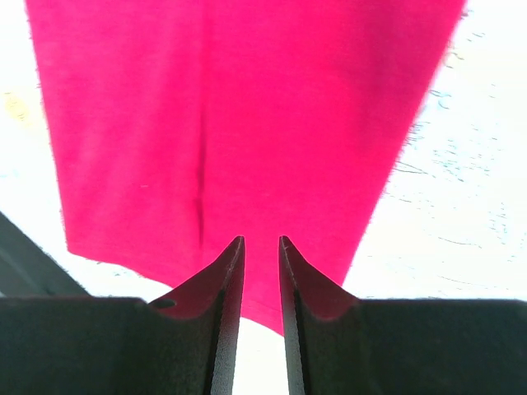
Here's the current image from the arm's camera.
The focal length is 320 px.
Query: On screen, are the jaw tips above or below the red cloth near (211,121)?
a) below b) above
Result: a) below
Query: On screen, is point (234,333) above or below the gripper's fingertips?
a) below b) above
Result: a) below
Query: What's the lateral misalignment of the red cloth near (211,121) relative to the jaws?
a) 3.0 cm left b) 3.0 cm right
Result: a) 3.0 cm left
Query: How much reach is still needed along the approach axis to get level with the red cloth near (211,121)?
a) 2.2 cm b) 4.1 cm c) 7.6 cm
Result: c) 7.6 cm
